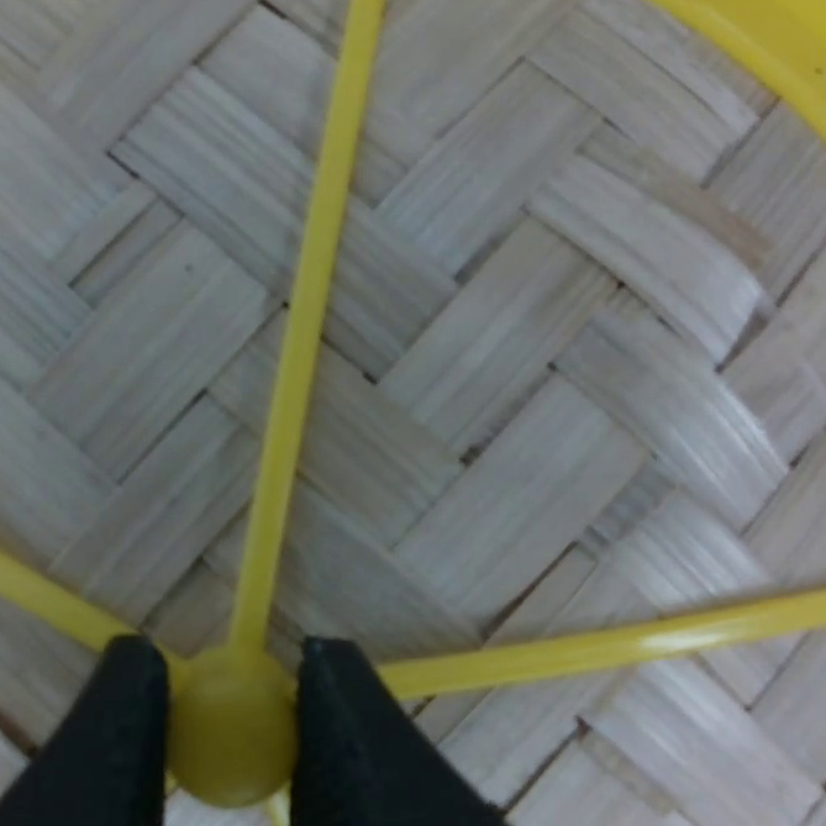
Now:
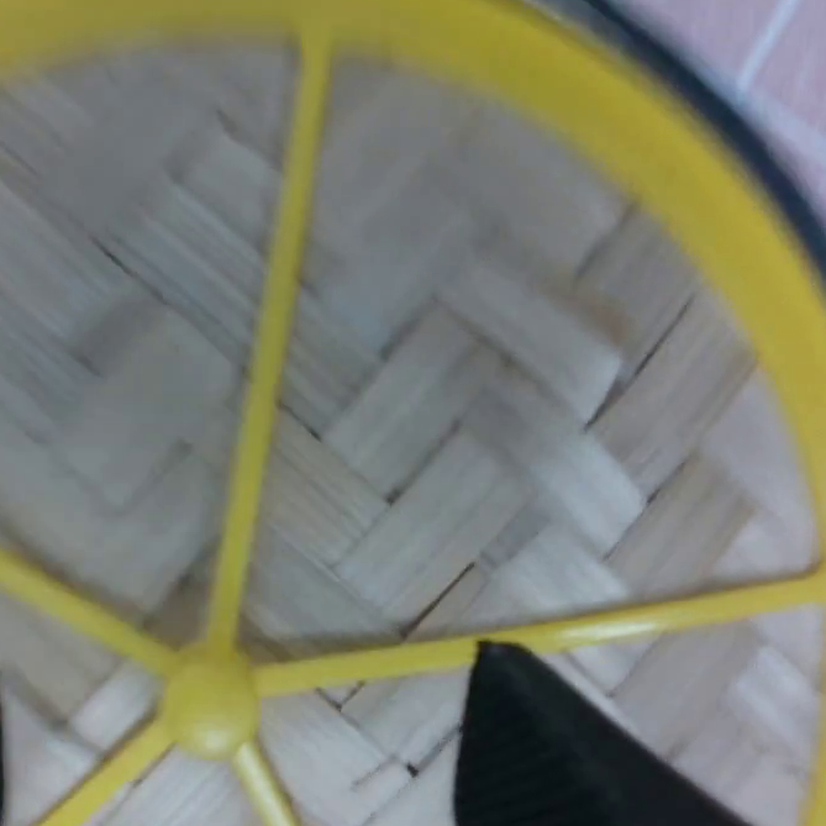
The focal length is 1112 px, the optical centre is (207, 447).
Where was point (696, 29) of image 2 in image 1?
out of view
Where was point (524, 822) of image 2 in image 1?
on the gripper
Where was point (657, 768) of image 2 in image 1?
on the gripper
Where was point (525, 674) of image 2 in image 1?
on the gripper
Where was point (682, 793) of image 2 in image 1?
on the gripper
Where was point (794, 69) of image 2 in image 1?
out of view
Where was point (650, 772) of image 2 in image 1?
on the gripper
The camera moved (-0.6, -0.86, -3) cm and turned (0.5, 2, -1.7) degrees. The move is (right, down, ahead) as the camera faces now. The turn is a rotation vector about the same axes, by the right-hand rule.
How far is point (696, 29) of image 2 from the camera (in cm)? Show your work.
Match in image 1: out of view, so can't triangulate
Estimated depth ≈ 26.7 cm
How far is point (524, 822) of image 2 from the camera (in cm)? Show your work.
Match in image 1: it moves with the camera, so can't triangulate
Estimated depth ≈ 9.8 cm
